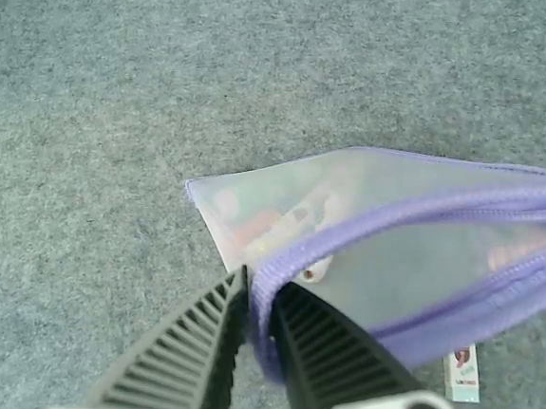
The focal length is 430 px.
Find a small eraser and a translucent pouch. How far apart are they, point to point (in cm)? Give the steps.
Small eraser: pixel (461, 365), depth ≈ 26.3 cm
Translucent pouch: pixel (438, 251), depth ≈ 27.9 cm
Gap across the image ≈ 6.8 cm
Depth gap = 27.9 − 26.3 = 1.6 cm
Straight-line distance = √(gap across the image² + depth gap²) = √(6.8² + 1.6²) = 7.0 cm
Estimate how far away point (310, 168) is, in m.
0.31
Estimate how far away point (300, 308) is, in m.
0.11
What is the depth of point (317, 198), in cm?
28.9
